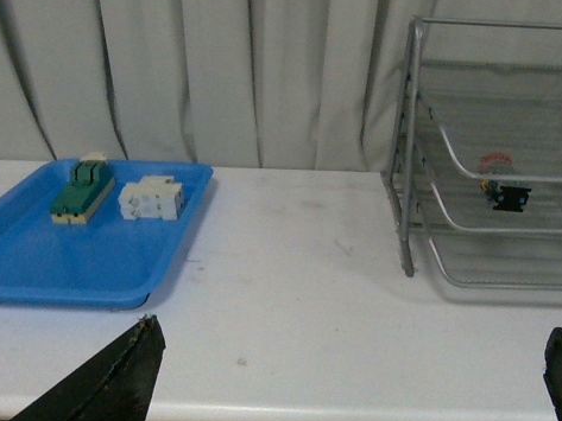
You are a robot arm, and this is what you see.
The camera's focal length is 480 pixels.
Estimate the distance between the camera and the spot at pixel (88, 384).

~0.077 m

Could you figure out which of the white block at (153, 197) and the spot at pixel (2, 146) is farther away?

the spot at pixel (2, 146)

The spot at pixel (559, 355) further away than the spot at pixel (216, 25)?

no

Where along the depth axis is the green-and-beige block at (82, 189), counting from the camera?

~0.655 m

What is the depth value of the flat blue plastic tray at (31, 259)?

~0.571 m

